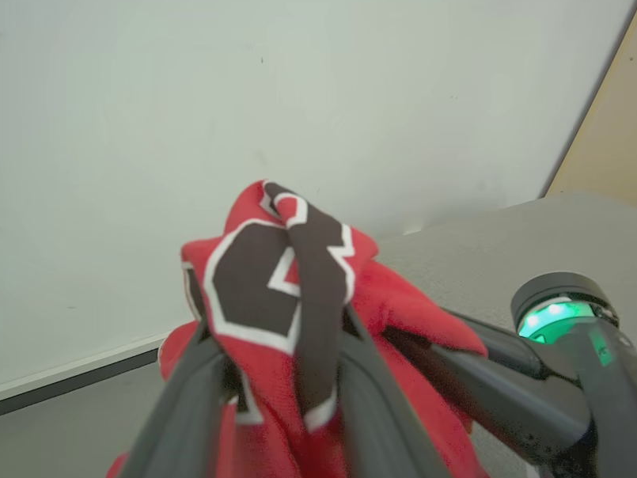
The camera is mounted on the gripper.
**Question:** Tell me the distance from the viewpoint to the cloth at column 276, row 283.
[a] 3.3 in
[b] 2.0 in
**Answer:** a

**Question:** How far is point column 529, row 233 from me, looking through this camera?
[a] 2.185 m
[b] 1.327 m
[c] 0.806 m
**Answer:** c

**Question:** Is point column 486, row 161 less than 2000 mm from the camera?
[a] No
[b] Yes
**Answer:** b

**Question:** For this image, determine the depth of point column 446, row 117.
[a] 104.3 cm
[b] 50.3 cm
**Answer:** a

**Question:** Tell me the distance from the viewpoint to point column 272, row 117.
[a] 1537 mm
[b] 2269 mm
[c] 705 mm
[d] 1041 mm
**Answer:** c

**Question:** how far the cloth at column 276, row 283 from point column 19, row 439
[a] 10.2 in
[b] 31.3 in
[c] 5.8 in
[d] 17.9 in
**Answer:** b

